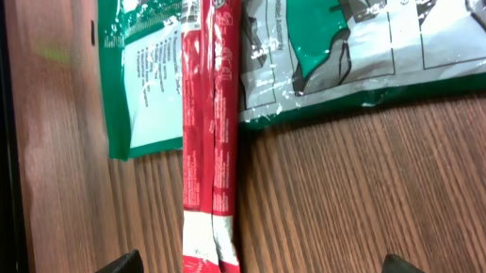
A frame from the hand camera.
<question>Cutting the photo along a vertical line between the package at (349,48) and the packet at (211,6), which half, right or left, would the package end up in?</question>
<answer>right</answer>
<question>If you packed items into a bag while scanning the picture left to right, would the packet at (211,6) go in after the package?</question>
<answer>no</answer>
